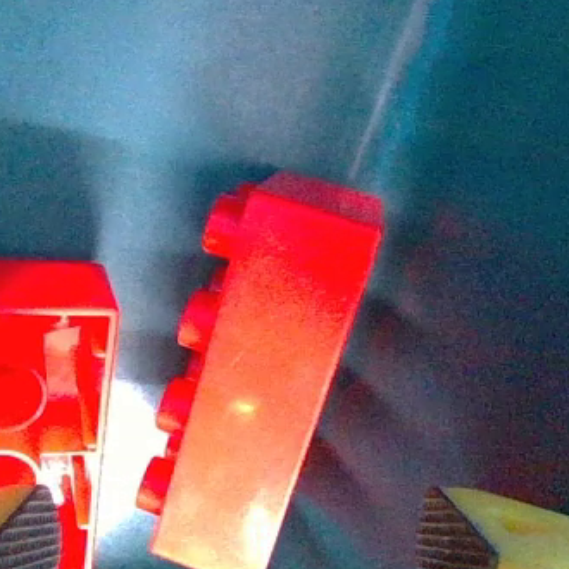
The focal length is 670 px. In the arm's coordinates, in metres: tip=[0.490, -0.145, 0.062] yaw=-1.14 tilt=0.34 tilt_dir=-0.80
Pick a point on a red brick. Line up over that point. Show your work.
Red brick: at (264, 378)
Going straight down, the gripper lands at: (210, 461)
Error right in the picture ≈ 0.009 m
Error up in the picture ≈ 0.015 m
Picture right, in the arm's axes = (cos(yaw), sin(yaw)) = (cos(-1.14), sin(-1.14)) = (0.418, -0.909)
Picture up, in the arm's axes = (-sin(yaw), cos(yaw)) = (0.909, 0.418)
Move = error right × picture right + error up × picture up = 0.009 × (0.418, -0.909) + 0.015 × (0.909, 0.418) = (0.017, -0.002) m
Goal = tip + move = (0.490, -0.145) + (0.017, -0.002) = (0.507, -0.147) m
Distance to move = √(0.017² + (-0.002)²) = 0.017 m
Lined up to begin with (within 0.02 m)? 0.017 < 0.02, so yes
